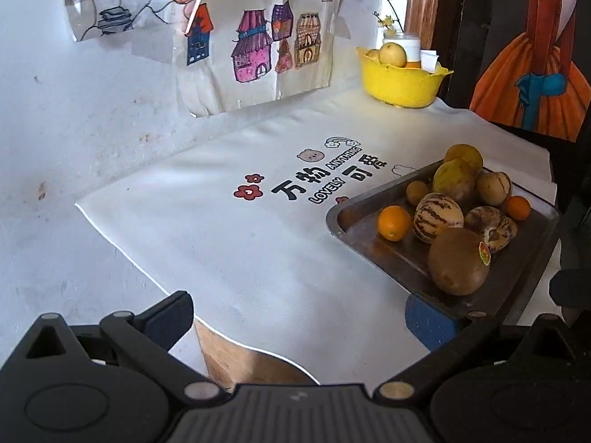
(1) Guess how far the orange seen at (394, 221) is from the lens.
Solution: 30.3 cm
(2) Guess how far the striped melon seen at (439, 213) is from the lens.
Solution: 28.9 cm
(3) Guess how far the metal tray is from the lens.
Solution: 29.3 cm
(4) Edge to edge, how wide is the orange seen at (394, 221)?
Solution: 3.2 cm
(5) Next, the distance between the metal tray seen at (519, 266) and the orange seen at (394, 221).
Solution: 15.2 cm
